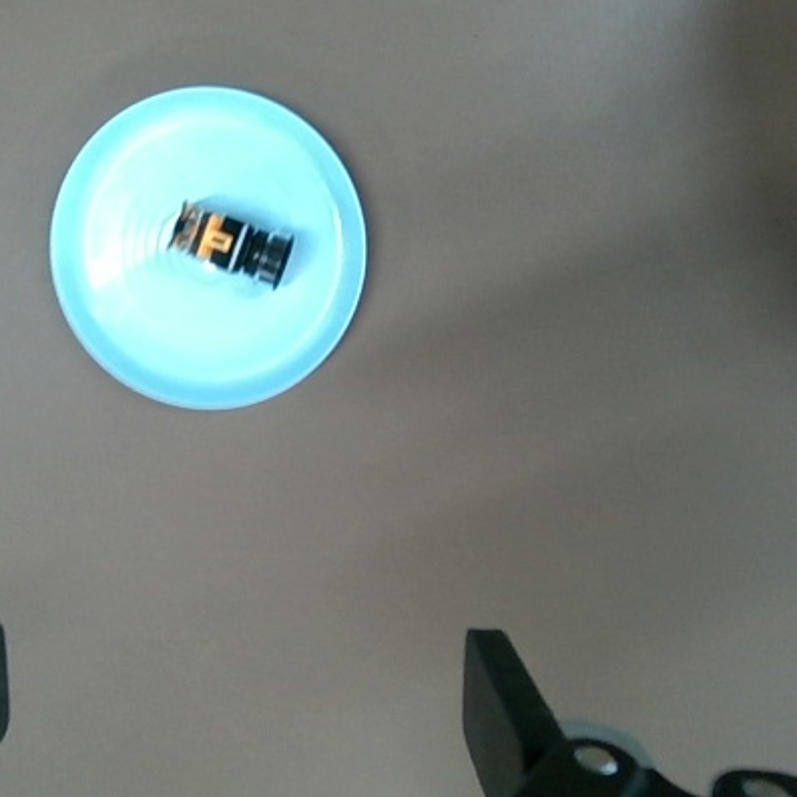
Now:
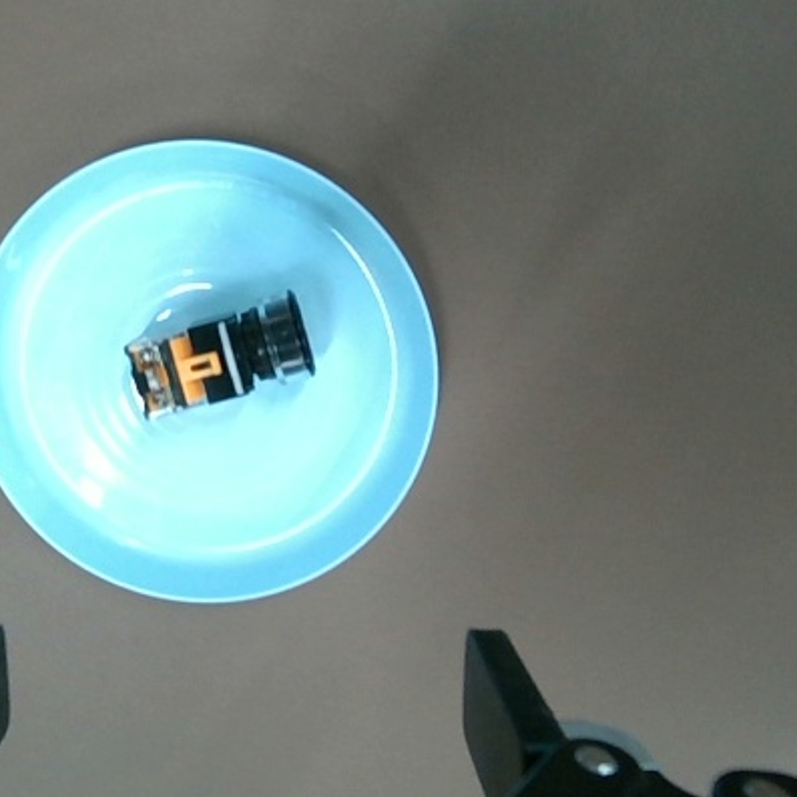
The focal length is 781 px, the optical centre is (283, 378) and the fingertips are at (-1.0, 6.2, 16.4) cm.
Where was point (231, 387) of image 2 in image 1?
[226, 264]
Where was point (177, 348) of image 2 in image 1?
[213, 221]
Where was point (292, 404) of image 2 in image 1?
[249, 300]
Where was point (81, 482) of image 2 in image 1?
[94, 262]
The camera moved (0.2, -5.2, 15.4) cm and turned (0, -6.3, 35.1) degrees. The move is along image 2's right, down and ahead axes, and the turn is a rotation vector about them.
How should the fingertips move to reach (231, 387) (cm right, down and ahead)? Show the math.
In image 1: (226, 264)
Lens distortion: small
Corrected for the turn = (226, 264) rotated by (0, 6.3, -35.1) degrees = (252, 293)
Parallax in y = 293 - 387 = -94 px
Pixels from centre = 293 - 378 = -85 px
Depth = (focal length · move down - pixels from centre · move ahead) / parallax = (781 · (-5.2) - (-85) · 15.4) / (-94) = (-4061.2 - (-1309)) / (-94) = -2752.2 / (-94) = 29.3 cm
Right of the camera = (x - centre x) · depth / focal length = (231 - 283) · 29.3 / 781 = -2.0 cm
Down from the camera = (y - centre y) · depth / focal length = (387 - 378) · 29.3 / 781 = 0.3 cm
Offset = (right, down, depth) - fingertips = (-2.0, 0.3, 29.3) - (-1.0, 6.2, 16.4) = (-1.0, -5.9, 12.9) cm
Between the fingers? no
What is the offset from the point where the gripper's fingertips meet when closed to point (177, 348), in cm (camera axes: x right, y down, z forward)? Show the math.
In image 1: (213, 221)
Lens distortion: small
Corrected for the turn = (213, 221) rotated by (0, 6.3, -35.1) degrees = (217, 265)
Parallax in y = 265 - 348 = -83 px
Pixels from centre = 265 - 378 = -113 px
Depth = (focal length · move down - pixels from centre · move ahead) / parallax = (781 · (-5.2) - (-113) · 15.4) / (-83) = (-4061.2 - (-1740.2)) / (-83) = -2321 / (-83) = 28.0 cm
Right of the camera = (x - centre x) · depth / focal length = (177 - 283) · 28.0 / 781 = -3.8 cm
Down from the camera = (y - centre y) · depth / focal length = (348 - 378) · 28.0 / 781 = -1.1 cm
Offset = (right, down, depth) - fingertips = (-3.8, -1.1, 28.0) - (-1.0, 6.2, 16.4) = (-2.8, -7.3, 11.6) cm
Between the fingers? no
